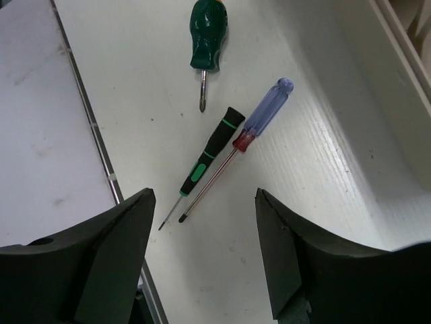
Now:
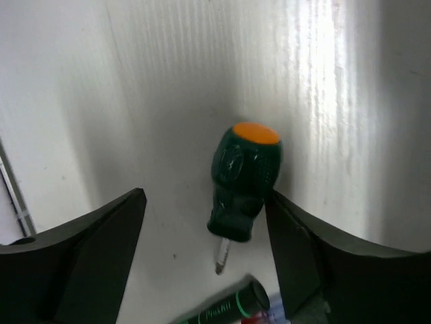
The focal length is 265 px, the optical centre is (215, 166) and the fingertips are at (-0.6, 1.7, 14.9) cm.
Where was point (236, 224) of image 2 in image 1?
[207, 56]
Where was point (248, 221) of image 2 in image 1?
[214, 52]
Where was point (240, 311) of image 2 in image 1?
[229, 126]
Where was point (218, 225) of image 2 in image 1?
[196, 60]
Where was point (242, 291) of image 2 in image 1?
[226, 115]
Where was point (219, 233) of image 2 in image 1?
[197, 67]
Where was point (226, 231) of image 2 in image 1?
[202, 63]
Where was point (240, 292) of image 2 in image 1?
[224, 117]
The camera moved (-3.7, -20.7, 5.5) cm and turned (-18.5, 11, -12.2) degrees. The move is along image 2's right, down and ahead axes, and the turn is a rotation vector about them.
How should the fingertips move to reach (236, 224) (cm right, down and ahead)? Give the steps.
Same point in image 1: (207, 56)
Lens distortion: small
Without the rotation = (207, 56) rotated by (18.5, -11, 12.2) degrees = (188, -73)
Disparity in y = -73 - 224 = -297 px
Pixels from centre = -73 - 166 = -239 px
Depth = (focal length * move down - pixels from centre * move ahead) / disparity = (265 * (-20.7) - (-239) * 5.5) / (-297) = (-5485.5 - (-1314.5)) / (-297) = -4171 / (-297) = 14.0 cm
Right of the camera = (x - centre x) * depth / focal length = (236 - 215) * 14.0 / 265 = 1.1 cm
Down from the camera = (y - centre y) * depth / focal length = (224 - 166) * 14.0 / 265 = 3.1 cm
From the fingertips = (right, down, depth) - fingertips = (1.1, 3.1, 14.0) - (-0.6, 1.7, 14.9) = (1.7, 1.4, -0.9) cm
Between the fingers? yes
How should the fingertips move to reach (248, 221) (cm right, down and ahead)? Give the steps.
Same point in image 1: (214, 52)
Lens distortion: small
Without the rotation = (214, 52) rotated by (18.5, -11, 12.2) degrees = (197, -75)
Disparity in y = -75 - 221 = -296 px
Pixels from centre = -75 - 166 = -241 px
Depth = (focal length * move down - pixels from centre * move ahead) / disparity = (265 * (-20.7) - (-241) * 5.5) / (-296) = (-5485.5 - (-1325.5)) / (-296) = -4160 / (-296) = 14.1 cm
Right of the camera = (x - centre x) * depth / focal length = (248 - 215) * 14.1 / 265 = 1.8 cm
Down from the camera = (y - centre y) * depth / focal length = (221 - 166) * 14.1 / 265 = 2.9 cm
From the fingertips = (right, down, depth) - fingertips = (1.8, 2.9, 14.1) - (-0.6, 1.7, 14.9) = (2.4, 1.2, -0.8) cm
Between the fingers? maybe
